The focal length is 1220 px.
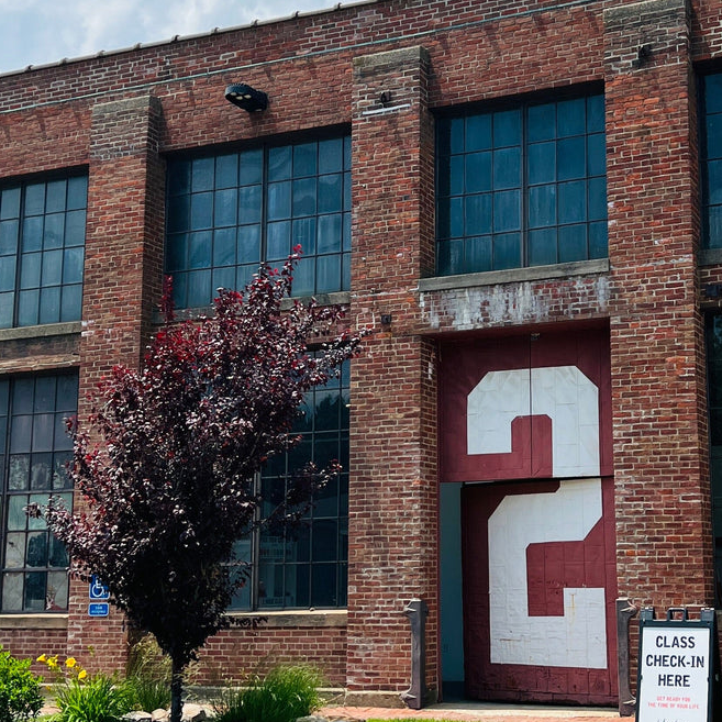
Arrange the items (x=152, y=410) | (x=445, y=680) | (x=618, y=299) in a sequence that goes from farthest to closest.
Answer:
(x=445, y=680) > (x=618, y=299) > (x=152, y=410)

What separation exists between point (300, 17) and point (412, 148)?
2.77 m

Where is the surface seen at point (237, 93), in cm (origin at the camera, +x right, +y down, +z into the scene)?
(-160, -350, 1625)

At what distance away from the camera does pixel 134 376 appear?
11.7 meters

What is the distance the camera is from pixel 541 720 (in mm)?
12834

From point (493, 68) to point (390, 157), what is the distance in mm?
1690

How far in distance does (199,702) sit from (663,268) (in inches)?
299

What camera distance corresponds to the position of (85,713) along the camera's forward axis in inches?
432

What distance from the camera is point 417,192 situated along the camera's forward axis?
49.4 feet

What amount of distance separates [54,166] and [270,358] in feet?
25.4

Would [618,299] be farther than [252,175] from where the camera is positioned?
No

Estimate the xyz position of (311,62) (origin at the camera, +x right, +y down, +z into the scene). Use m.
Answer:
(-0.64, -3.96, 16.34)

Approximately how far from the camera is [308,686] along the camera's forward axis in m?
11.3

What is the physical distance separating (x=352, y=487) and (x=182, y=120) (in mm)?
5831

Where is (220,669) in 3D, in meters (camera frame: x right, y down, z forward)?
(-1.74, 3.86, 15.57)

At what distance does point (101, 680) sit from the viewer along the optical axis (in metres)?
11.6

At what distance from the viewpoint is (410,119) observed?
15.2 meters

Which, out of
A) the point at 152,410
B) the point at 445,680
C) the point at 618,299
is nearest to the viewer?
the point at 152,410

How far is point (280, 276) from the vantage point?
12609 millimetres

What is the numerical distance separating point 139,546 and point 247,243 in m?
6.56

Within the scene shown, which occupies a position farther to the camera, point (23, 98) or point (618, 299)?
point (23, 98)

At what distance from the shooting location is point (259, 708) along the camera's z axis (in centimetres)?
1057

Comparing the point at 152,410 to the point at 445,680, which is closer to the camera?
the point at 152,410
